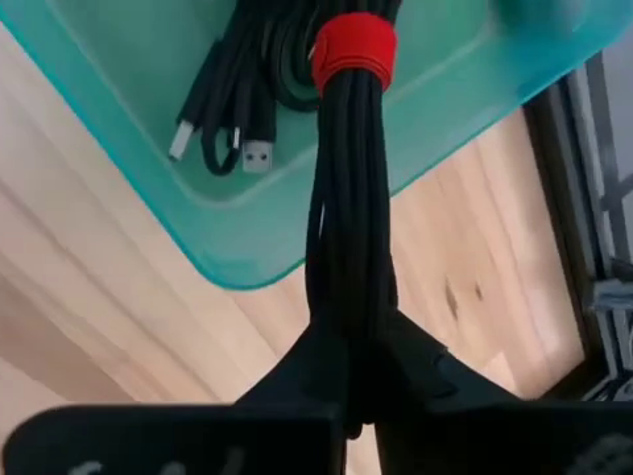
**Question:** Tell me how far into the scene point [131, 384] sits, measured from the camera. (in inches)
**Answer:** 8.0 inches

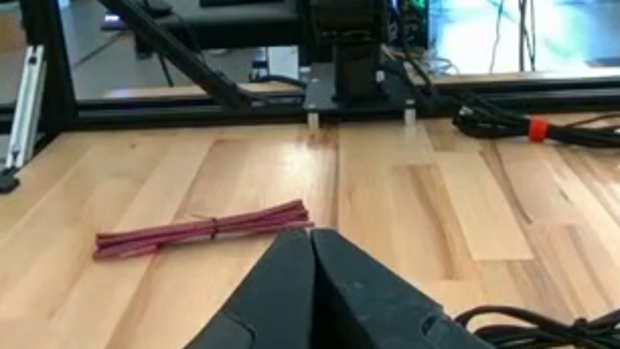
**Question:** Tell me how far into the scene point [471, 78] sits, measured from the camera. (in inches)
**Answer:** 33.6 inches

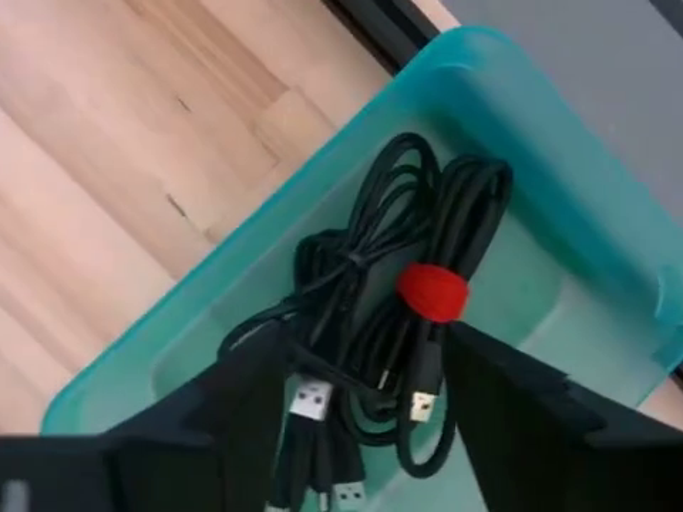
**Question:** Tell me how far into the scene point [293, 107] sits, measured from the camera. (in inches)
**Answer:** 8.5 inches

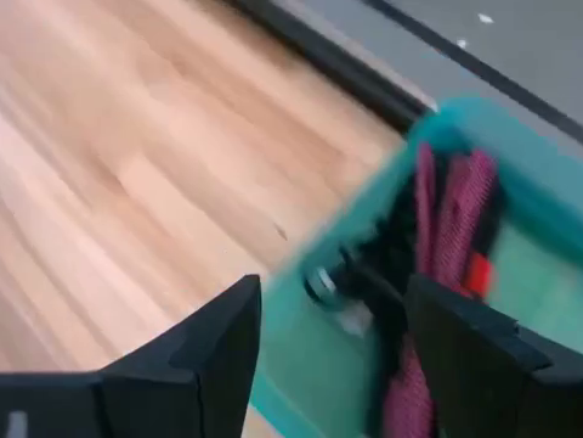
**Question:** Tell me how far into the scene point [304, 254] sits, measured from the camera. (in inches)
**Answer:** 9.7 inches

